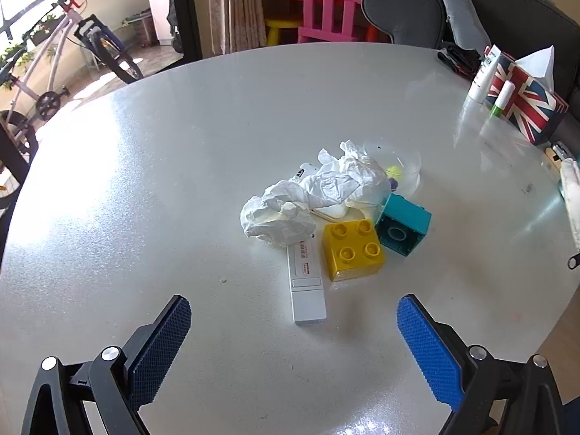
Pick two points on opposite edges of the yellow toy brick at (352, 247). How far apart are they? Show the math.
True size ≈ 3.5 cm
Edges: (347, 220), (358, 277)
Size in pixels = √((358 - 347)² + (277 - 220)²) = 58 px
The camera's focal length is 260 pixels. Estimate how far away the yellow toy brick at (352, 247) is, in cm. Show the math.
Depth = focal length × true size / size in pixels = 260 × 3.5 / 58 = 15.7 cm
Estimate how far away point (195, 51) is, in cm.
109.9
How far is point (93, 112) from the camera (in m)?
0.280
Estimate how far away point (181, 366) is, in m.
0.127
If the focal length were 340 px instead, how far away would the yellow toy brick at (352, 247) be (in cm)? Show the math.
Depth = focal length × true size / size in pixels = 340 × 3.5 / 58 = 20.5 cm
